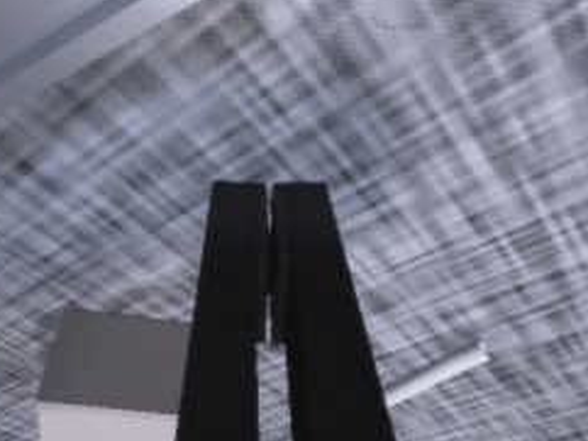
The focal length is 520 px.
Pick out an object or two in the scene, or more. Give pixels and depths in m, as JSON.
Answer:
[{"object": "block", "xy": [111, 405], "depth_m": 0.119}]

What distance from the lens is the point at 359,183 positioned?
4.31 inches

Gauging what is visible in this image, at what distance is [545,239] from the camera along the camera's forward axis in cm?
12.6

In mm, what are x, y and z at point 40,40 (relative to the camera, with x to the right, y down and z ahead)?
(-41, -29, 78)

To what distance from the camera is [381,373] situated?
165mm

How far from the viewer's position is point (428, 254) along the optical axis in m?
0.13

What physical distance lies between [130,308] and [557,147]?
0.11 meters

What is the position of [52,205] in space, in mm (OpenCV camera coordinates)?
(-53, -3, 108)

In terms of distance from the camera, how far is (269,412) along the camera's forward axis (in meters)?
0.18

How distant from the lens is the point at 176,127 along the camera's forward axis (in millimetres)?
96

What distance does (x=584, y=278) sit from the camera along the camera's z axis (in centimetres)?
13.7

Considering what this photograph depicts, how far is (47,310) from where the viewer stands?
0.439 ft
